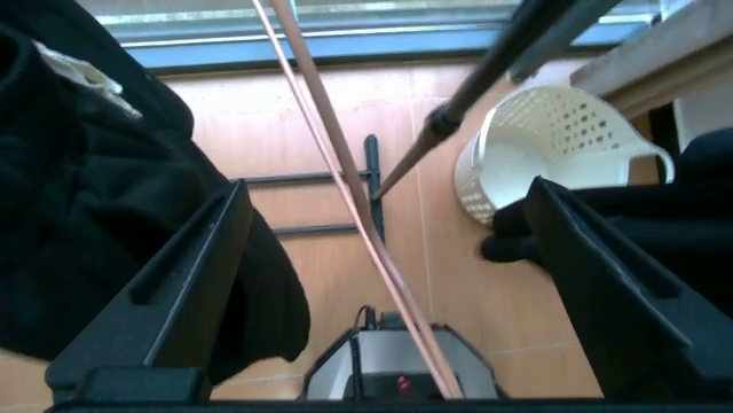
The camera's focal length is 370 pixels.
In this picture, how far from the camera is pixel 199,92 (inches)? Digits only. 43.8
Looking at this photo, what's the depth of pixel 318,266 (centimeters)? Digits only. 108.5
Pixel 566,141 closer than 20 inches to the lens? nope
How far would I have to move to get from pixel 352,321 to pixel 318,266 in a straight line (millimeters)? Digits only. 186
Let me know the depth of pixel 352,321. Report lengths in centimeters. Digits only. 107.8
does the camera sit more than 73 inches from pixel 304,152 nope
